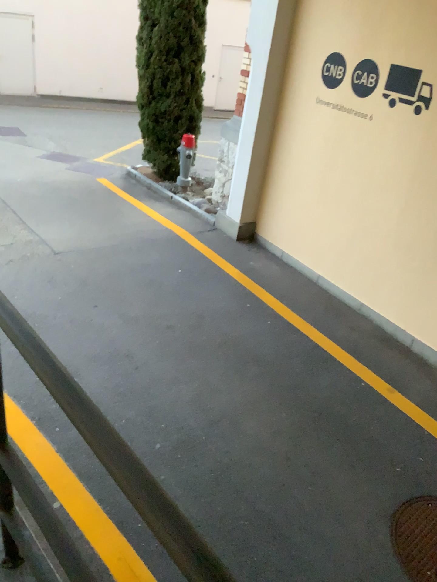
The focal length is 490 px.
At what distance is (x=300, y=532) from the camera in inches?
104

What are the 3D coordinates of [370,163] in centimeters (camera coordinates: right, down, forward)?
(143, -113, 452)

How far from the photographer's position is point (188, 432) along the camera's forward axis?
3.13m

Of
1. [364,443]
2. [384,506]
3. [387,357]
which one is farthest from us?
[387,357]

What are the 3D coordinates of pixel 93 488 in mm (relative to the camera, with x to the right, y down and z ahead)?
(-660, 1085, 2580)

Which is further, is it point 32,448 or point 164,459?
point 164,459

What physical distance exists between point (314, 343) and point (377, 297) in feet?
3.05

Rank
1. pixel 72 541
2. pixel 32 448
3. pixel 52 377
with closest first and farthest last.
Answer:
pixel 52 377 < pixel 72 541 < pixel 32 448

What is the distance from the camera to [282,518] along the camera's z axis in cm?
269

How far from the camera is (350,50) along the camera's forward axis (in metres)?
4.55

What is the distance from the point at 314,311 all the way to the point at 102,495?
108 inches

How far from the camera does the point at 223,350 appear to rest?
3984 millimetres

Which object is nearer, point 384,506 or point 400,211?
point 384,506

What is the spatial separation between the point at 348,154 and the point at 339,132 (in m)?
0.26

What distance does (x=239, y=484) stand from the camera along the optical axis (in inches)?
112

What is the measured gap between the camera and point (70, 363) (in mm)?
3521

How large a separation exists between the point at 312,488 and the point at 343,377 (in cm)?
118

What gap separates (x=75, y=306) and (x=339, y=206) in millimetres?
2737

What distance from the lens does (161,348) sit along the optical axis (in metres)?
3.88

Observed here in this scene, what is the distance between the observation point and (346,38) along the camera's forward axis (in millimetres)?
4590

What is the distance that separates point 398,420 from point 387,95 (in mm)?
2739

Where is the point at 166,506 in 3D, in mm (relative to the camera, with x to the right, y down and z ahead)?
(-63, 274, 598)

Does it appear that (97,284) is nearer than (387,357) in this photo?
No
